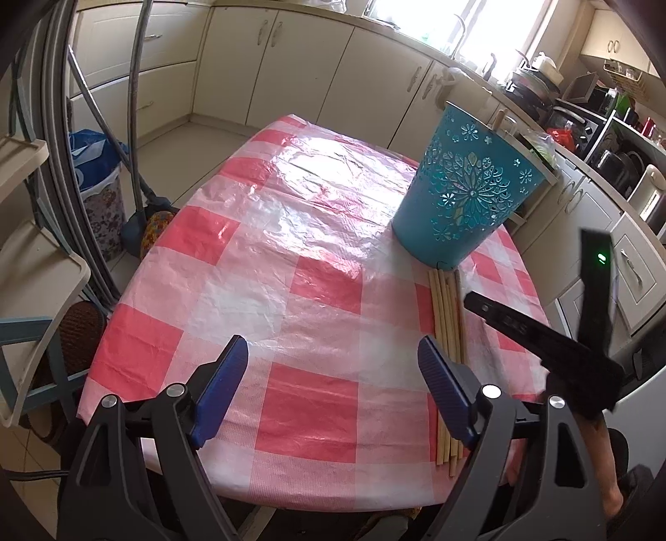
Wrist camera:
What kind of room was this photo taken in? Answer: It was taken in a kitchen with pale cabinets and a window above the counter.
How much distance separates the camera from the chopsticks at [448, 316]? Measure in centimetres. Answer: 22.2
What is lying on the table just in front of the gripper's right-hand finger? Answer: It is a bunch of long, thin wooden sticks that look like chopsticks.
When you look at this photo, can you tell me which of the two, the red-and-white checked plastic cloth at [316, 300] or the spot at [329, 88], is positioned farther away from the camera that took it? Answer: spot at [329, 88]
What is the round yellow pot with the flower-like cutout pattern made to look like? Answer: The pot with that pattern is teal, not yellow; its cutouts look like a flower.
